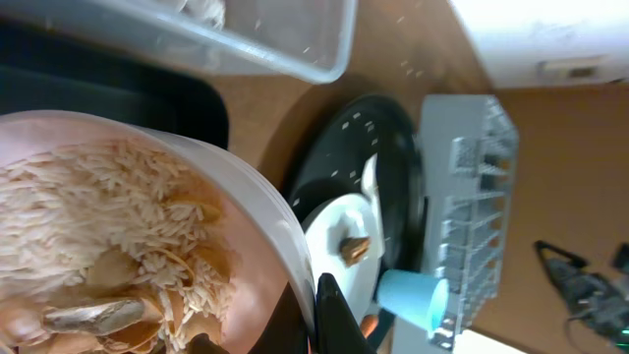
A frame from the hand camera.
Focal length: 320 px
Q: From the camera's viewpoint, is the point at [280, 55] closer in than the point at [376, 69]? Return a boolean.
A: true
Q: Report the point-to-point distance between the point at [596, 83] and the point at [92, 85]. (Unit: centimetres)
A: 123.7 cm
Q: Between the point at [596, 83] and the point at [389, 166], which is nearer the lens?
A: the point at [389, 166]
